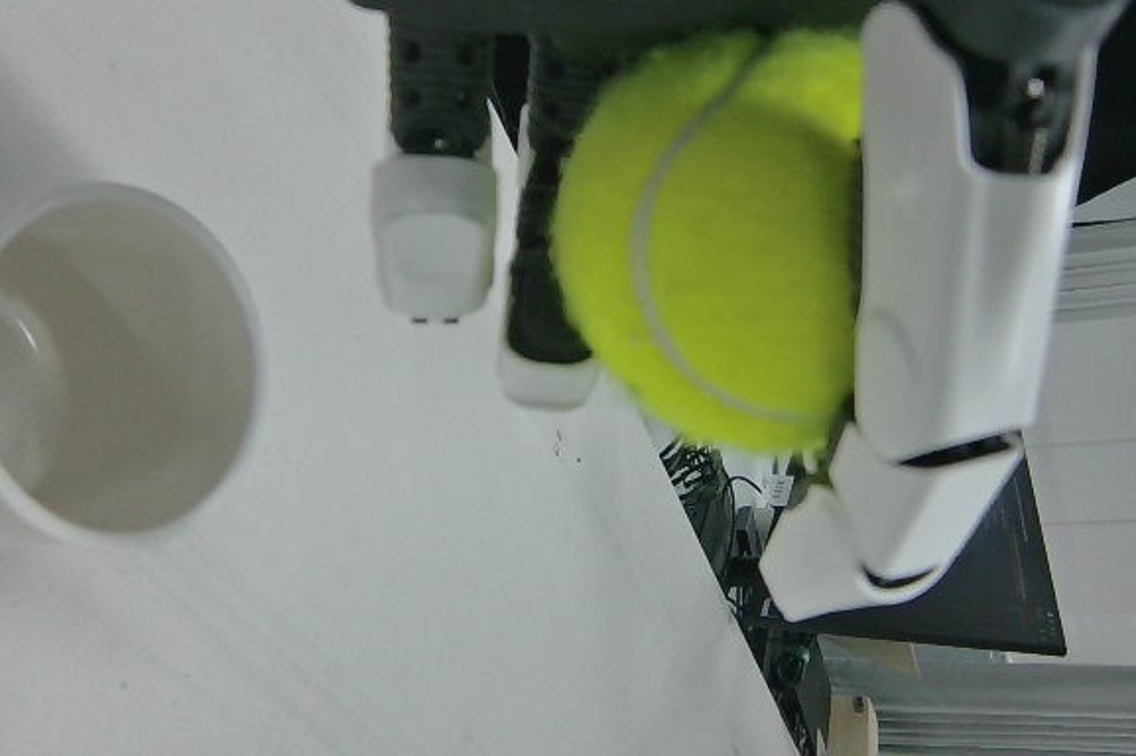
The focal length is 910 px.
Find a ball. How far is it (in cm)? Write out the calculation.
Position in the image: (705, 229)
Endpoints: (698, 440), (710, 36)
Span in pixels = sqrt((710 - 698)**2 + (440 - 36)**2) = 404 px
Physical span ~ 5.2 cm
Distance = focal length * physical span / span in pixels = 910 * 5.2 / 404 = 11.7 cm
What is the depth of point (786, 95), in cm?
10.5
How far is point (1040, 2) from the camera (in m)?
0.071
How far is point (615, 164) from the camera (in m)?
0.111
